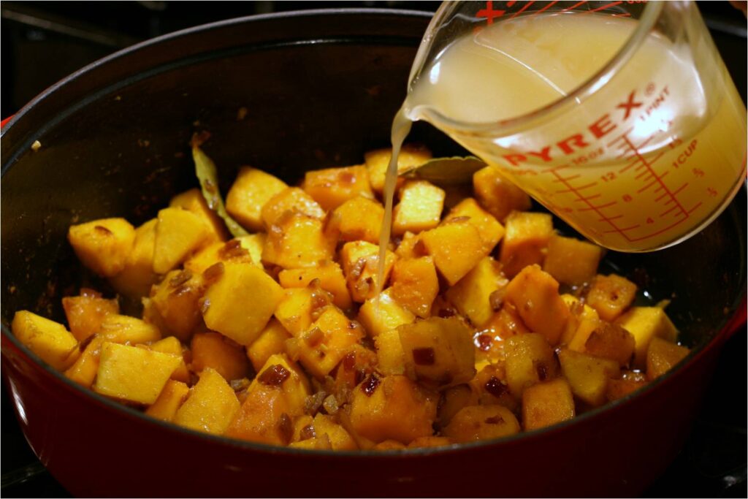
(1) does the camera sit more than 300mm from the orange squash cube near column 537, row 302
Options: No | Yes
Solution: Yes
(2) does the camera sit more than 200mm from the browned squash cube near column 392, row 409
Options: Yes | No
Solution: Yes
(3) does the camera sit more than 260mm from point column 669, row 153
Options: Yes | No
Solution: Yes
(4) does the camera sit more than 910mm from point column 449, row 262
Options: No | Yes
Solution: No
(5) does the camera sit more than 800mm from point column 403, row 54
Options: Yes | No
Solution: No
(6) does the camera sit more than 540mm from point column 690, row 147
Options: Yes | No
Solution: No
